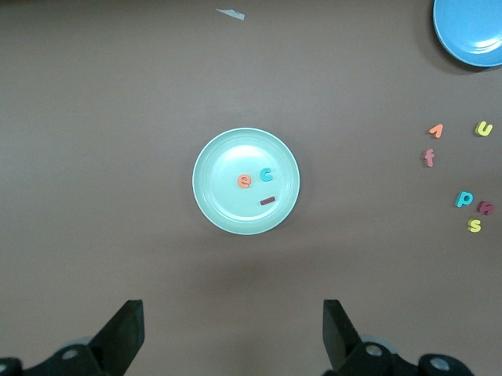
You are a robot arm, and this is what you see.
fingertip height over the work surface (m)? 0.423
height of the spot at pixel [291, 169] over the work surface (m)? 0.018
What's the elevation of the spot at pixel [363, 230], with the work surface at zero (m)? 0.000
